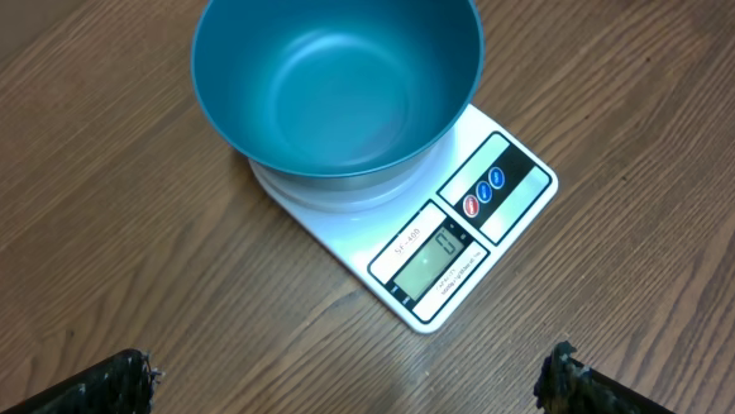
The blue bowl located at (x=337, y=80) — how far ahead of the fingertips along the approach axis (cm)?
Answer:
24.5
The white scale located at (x=420, y=229) — how far ahead of the fingertips along the approach axis (cm)?
Answer:
18.2
Is the white scale located at (x=420, y=229) located at the right of the gripper, in this picture? Yes or no?
Answer:
yes
Please give the horizontal and the vertical move that line up the jaws with the blue bowl located at (x=337, y=80). In cm, please.
Answer:
left 1.0 / up 3.8
